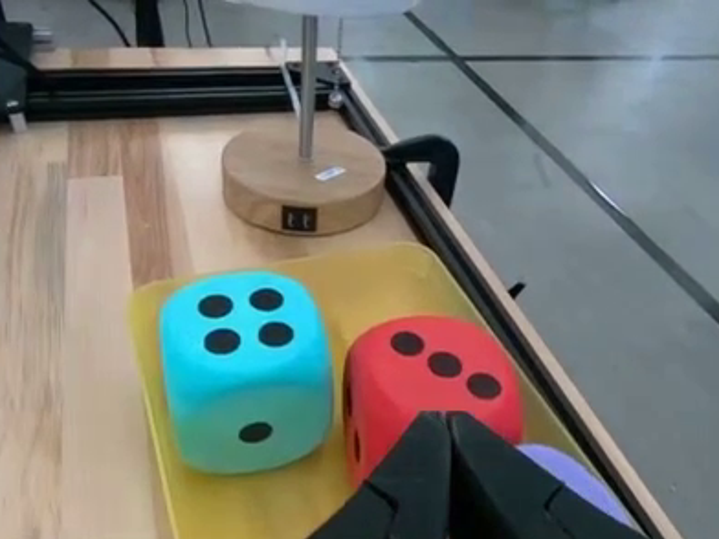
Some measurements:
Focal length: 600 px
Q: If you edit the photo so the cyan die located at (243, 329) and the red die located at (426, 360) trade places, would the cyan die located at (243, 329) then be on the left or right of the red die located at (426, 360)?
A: right
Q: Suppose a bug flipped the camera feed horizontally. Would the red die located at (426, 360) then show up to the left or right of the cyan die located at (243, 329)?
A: left
